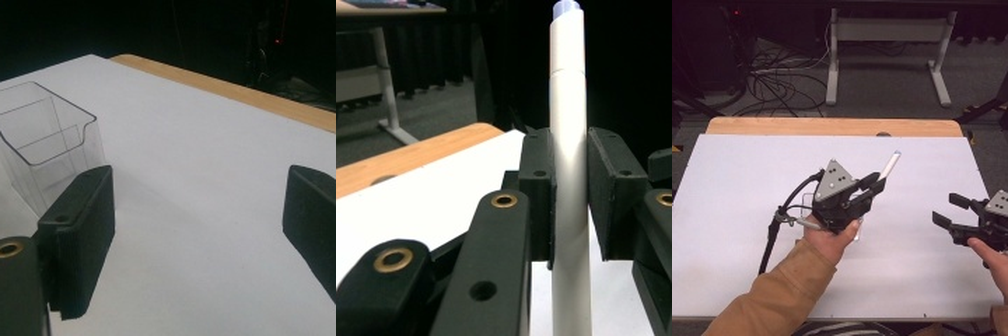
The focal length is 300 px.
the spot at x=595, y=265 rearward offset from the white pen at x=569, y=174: 230 mm
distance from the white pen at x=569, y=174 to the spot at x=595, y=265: 266 mm
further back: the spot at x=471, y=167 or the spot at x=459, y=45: The spot at x=459, y=45
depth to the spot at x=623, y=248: 81 mm
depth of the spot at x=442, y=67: 2501 mm
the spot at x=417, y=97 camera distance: 2427 mm
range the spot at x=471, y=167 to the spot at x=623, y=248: 410 mm
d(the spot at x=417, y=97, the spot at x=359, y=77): 716 mm
